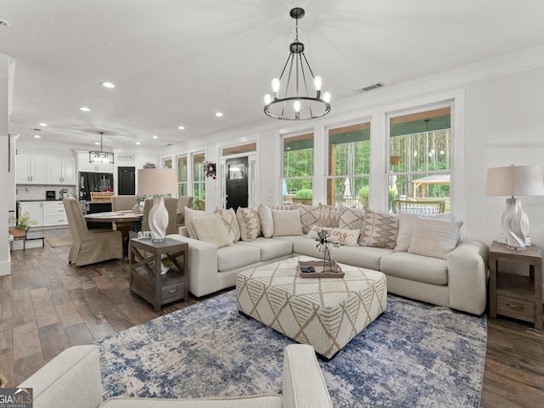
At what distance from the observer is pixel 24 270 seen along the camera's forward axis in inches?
156

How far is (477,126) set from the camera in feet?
10.5

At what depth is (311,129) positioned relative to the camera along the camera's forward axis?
16.6ft

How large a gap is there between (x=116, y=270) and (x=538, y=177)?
5159 mm

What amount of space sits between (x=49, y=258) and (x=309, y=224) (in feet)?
14.6

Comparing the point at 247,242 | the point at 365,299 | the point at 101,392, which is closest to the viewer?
the point at 101,392

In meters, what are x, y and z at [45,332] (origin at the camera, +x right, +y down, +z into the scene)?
(-1.88, 1.06, 2.30)

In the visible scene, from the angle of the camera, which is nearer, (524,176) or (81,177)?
(524,176)

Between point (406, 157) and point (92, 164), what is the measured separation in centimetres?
900

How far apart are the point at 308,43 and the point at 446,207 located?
2.72 metres

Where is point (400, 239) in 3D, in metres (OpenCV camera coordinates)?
(1.58, 0.43, 3.30)

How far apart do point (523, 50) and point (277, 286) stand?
11.7ft

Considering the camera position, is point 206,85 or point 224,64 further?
point 206,85

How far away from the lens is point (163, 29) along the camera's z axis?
8.34 ft

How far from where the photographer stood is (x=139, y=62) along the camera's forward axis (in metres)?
3.20

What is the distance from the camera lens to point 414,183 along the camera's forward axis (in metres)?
3.87

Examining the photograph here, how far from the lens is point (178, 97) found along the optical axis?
4.42 metres

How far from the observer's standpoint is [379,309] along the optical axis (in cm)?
240

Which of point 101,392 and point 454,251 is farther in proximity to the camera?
point 454,251

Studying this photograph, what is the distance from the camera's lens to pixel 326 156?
4.85 metres

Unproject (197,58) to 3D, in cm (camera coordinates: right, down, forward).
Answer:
(-84, -166, 312)

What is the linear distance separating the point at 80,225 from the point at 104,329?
2503 mm

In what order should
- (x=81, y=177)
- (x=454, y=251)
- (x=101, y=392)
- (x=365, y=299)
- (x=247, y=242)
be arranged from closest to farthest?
(x=101, y=392)
(x=365, y=299)
(x=454, y=251)
(x=247, y=242)
(x=81, y=177)
